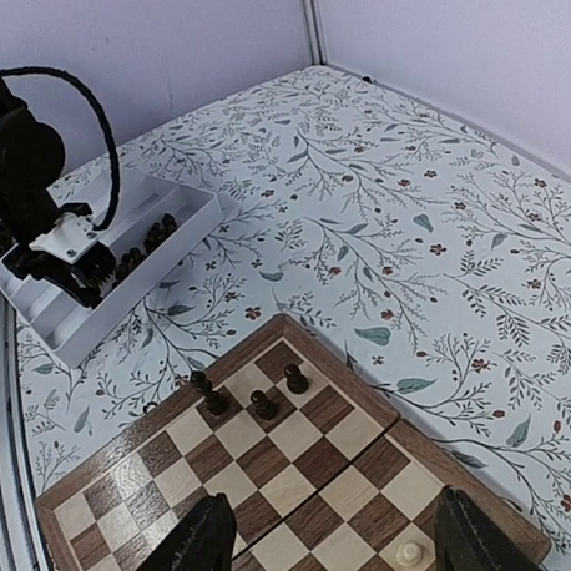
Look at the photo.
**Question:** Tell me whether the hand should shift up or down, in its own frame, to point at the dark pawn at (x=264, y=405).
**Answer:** It's down in the gripper's frame.

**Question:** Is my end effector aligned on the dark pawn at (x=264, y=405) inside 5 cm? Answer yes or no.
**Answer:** No

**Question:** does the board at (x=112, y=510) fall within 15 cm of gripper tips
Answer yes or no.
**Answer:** No

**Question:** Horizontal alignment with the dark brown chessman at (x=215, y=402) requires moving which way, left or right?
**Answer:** From what I can see, left.

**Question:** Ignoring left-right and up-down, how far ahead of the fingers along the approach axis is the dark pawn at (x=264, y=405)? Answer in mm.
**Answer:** The dark pawn at (x=264, y=405) is 174 mm ahead.

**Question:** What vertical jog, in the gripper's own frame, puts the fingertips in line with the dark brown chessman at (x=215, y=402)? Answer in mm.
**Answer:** Go 116 mm down.

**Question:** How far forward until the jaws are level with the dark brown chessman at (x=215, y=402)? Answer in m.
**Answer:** Around 0.182 m forward.

